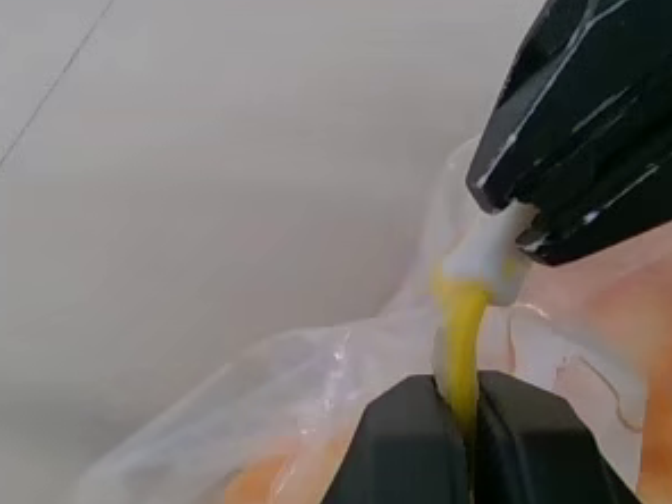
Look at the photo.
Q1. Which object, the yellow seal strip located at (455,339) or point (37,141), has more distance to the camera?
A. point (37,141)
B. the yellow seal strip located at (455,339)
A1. A.

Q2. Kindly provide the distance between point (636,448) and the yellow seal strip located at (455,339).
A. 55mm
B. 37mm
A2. A.

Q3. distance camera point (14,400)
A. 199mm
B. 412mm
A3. A.

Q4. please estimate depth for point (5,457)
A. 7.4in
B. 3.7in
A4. A.

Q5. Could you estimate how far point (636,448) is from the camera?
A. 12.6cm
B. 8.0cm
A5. A.

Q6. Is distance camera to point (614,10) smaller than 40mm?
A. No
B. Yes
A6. A.

